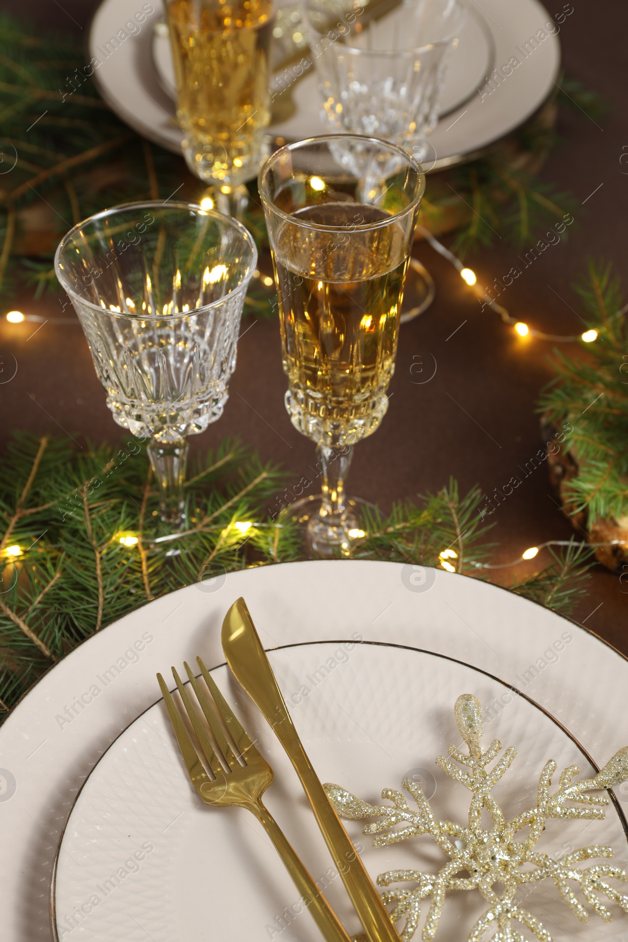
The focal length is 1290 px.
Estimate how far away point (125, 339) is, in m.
0.540
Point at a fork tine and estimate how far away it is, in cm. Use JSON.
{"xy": [183, 740], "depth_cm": 45.4}
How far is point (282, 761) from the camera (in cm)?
46.2
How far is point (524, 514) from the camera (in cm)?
60.6
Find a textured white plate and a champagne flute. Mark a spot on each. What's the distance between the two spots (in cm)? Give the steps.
Textured white plate: at (452, 92), depth ≈ 78.6 cm
Champagne flute: at (338, 299), depth ≈ 52.0 cm
Offset in the image plane ≈ 17.7 cm
Depth offset = 78.6 - 52.0 = 26.6 cm
Straight-line distance = √(offset in the image plane² + depth offset²) = √(17.7² + 26.6²) = 32.0 cm
